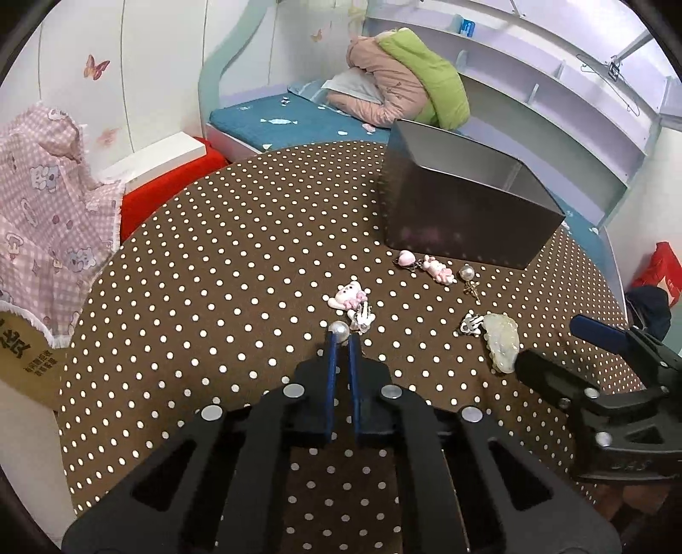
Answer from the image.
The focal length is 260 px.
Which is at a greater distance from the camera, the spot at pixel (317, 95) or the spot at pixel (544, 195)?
spot at pixel (317, 95)

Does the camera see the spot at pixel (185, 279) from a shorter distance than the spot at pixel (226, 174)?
yep

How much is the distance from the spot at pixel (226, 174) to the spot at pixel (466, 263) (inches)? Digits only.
8.9

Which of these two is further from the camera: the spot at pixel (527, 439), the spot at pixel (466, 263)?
spot at pixel (466, 263)

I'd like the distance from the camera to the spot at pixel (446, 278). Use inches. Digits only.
6.8

